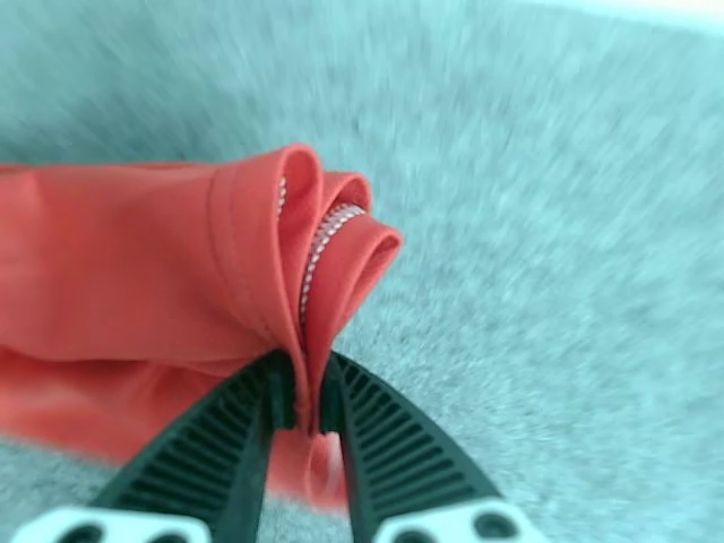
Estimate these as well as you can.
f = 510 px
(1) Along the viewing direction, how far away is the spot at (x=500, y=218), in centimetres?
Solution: Somewhere near 26.9 centimetres.
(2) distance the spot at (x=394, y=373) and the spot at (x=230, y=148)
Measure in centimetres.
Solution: Somewhere around 15.0 centimetres.
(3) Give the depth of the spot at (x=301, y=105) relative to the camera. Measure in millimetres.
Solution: 287 millimetres.
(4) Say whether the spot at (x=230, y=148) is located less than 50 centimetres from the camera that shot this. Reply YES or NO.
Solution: YES.
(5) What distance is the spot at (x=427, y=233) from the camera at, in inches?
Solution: Roughly 10.6 inches.
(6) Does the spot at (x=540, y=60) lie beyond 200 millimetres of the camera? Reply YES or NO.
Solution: YES.
